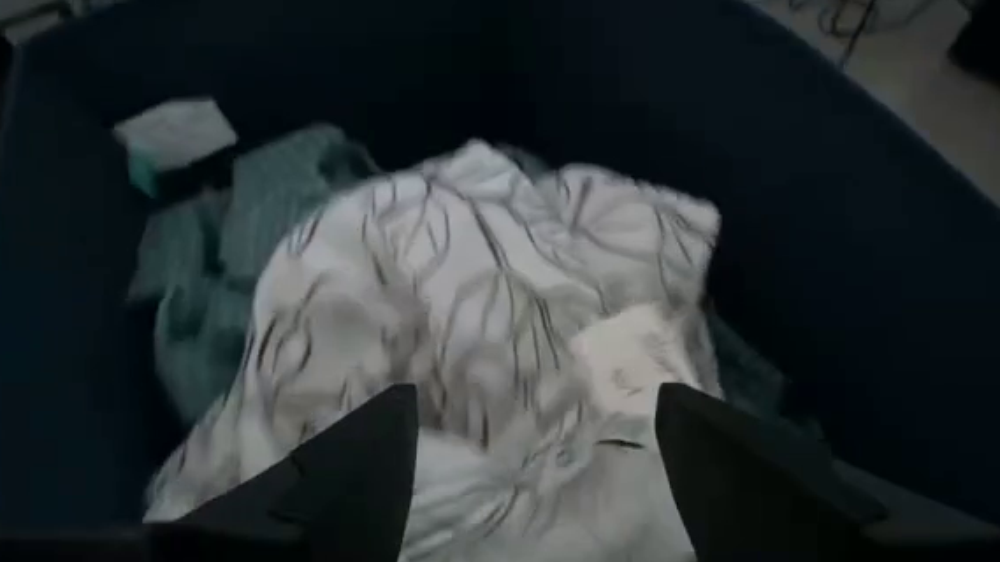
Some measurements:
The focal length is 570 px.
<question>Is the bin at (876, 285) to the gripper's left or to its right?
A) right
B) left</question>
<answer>A) right</answer>
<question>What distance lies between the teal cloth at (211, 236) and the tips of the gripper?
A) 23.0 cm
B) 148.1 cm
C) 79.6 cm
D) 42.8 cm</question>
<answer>A) 23.0 cm</answer>
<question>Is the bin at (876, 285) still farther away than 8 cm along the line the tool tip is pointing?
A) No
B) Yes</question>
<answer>B) Yes</answer>
